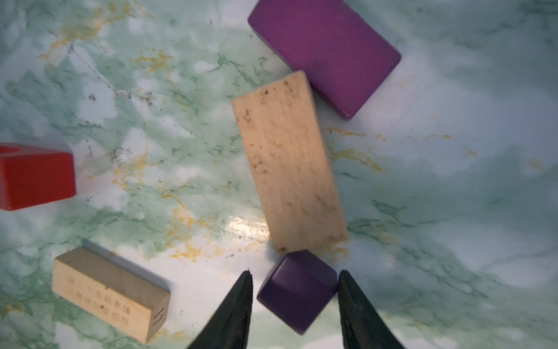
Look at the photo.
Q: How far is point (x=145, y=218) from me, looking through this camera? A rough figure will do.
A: about 13 cm
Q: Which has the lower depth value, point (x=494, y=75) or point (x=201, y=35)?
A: point (x=494, y=75)
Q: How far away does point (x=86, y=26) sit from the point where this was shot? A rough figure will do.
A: about 13 cm
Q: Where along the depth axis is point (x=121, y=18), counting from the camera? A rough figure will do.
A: about 12 cm
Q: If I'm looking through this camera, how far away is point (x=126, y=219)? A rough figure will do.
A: about 13 cm
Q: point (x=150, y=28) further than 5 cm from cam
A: yes
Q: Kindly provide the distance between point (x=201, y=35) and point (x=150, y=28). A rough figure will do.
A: about 3 cm
